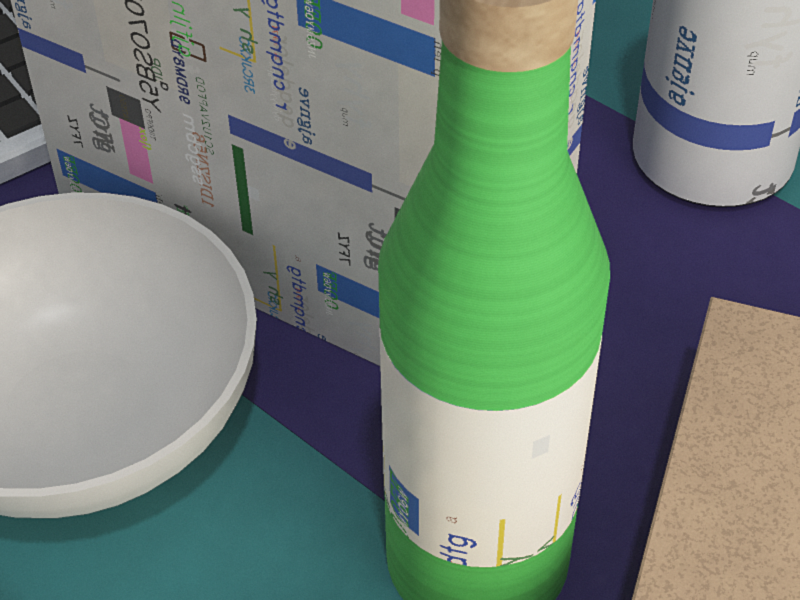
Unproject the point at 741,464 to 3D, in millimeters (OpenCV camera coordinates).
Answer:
(104, 50, 452)

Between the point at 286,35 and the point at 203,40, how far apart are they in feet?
0.119

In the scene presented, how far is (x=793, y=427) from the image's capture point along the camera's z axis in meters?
0.461

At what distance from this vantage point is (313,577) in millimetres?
482

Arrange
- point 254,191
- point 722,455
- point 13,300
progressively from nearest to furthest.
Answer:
point 722,455 → point 254,191 → point 13,300

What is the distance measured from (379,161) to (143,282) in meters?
0.126

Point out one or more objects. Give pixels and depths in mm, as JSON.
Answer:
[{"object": "bottle", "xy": [491, 318], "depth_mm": 359}]

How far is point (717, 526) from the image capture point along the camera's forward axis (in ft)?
1.433

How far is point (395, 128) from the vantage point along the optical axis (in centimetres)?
44.8

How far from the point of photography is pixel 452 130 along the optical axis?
337 millimetres

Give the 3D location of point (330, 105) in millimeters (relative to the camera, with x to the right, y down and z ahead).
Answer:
(-21, -60, 458)

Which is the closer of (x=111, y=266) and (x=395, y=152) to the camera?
(x=395, y=152)

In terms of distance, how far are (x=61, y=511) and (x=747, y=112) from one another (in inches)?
11.24

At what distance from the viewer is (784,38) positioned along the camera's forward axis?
1.728ft

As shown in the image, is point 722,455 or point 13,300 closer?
point 722,455

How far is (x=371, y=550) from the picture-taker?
0.489m

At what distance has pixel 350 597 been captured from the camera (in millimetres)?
477

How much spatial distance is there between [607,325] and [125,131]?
190mm
